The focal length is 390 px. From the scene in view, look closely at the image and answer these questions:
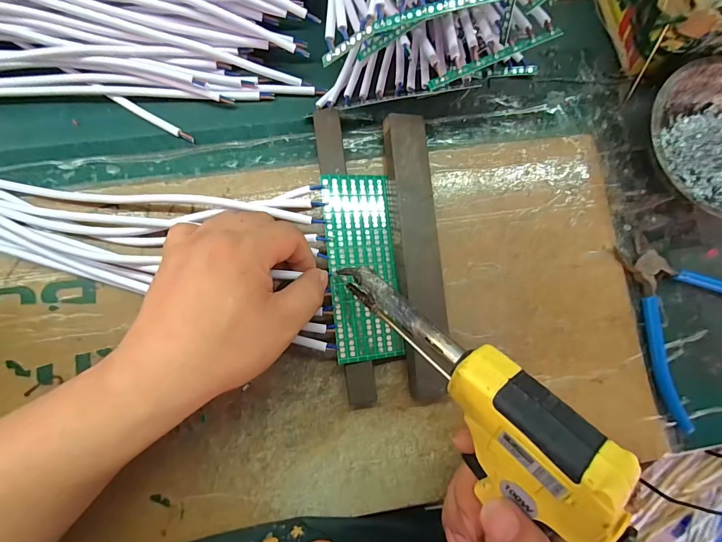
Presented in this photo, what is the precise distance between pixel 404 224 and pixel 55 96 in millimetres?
288

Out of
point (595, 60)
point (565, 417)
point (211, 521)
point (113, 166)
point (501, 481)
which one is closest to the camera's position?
point (565, 417)

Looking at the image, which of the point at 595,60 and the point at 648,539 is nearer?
the point at 595,60

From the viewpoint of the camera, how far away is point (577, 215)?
12.38 inches

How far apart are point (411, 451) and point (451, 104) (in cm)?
27.6

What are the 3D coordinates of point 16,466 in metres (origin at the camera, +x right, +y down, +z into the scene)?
(-0.153, 0.087, 0.172)

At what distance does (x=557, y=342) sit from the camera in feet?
0.98

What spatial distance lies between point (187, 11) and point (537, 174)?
0.969 feet

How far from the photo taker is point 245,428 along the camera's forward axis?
27.5 cm

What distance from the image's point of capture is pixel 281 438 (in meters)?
0.28

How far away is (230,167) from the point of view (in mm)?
305

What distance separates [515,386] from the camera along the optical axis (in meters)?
0.18

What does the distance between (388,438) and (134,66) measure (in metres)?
0.34

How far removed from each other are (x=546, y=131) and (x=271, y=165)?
22.9 centimetres

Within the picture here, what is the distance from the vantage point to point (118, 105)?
0.30 metres

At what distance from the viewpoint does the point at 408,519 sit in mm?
275

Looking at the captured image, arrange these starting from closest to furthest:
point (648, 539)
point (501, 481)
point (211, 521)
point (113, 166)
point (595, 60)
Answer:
point (501, 481) → point (211, 521) → point (113, 166) → point (595, 60) → point (648, 539)

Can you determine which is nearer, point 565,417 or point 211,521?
point 565,417

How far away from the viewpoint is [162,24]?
11.37 inches

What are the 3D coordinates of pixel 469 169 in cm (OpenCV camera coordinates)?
(8.7, -8.1, 31.1)

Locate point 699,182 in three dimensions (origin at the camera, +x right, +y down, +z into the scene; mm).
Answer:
(282, -74, 322)

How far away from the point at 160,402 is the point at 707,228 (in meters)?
0.42
